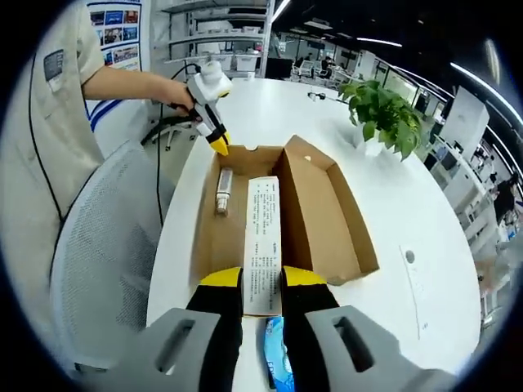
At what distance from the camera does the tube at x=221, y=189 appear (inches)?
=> The z-distance from the camera to the tube at x=221, y=189 is 14.0 inches.
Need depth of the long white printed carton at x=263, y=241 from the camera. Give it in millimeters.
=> In this image, the depth of the long white printed carton at x=263, y=241 is roughly 124 millimeters.
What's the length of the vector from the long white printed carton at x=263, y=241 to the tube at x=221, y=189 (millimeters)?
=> distance from the long white printed carton at x=263, y=241 to the tube at x=221, y=189 is roughly 251 millimeters
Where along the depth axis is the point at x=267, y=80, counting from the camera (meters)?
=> Relative to the camera, the point at x=267, y=80 sits at a depth of 1.315 meters.
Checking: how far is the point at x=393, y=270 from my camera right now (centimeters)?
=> The point at x=393, y=270 appears at a camera distance of 28.2 centimeters.
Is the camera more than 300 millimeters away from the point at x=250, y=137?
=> Yes.
